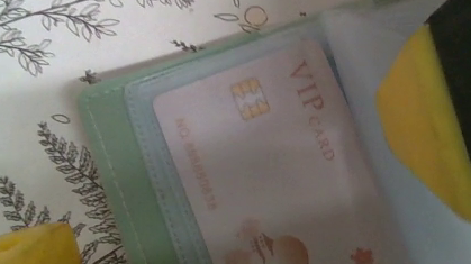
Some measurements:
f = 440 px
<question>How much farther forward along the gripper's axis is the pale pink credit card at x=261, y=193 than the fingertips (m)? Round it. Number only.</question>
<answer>0.03</answer>
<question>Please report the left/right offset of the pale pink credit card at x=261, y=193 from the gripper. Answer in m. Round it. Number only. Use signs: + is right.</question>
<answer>-0.01</answer>
